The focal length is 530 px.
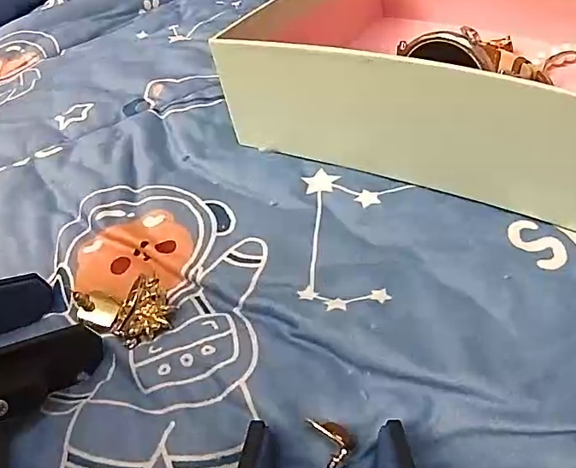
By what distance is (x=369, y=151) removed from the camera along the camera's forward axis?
0.183 m

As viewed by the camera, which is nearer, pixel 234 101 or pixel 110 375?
pixel 110 375

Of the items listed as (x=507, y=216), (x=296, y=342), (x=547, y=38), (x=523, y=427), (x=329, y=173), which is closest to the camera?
(x=523, y=427)

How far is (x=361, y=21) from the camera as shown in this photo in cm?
27.9

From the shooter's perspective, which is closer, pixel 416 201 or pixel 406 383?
pixel 406 383

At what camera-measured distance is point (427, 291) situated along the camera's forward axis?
0.145 m

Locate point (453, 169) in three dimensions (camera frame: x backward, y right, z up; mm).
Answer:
(-167, 54, 22)

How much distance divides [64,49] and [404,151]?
270 millimetres

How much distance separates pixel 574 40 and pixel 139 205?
23.2 centimetres

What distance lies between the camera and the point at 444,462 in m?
0.109

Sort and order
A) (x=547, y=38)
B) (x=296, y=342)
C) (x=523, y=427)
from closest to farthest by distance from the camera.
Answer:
(x=523, y=427)
(x=296, y=342)
(x=547, y=38)

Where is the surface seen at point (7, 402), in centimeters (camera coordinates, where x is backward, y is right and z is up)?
(-11.9, -7.4, -4.1)

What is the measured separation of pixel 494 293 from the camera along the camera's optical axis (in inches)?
5.53

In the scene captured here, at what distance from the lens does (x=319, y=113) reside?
0.184 metres

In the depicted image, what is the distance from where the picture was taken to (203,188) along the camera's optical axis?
196mm

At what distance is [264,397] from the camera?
0.128m

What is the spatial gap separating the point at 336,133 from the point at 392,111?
0.026m

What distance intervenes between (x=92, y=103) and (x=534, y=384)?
9.80 inches

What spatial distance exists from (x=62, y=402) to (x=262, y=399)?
0.058 meters

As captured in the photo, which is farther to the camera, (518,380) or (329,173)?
(329,173)

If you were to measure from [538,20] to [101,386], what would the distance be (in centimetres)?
26.7

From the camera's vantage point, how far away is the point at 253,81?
0.191 metres

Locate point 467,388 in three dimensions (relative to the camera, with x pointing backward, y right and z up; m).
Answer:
(-0.121, 0.045, -0.038)
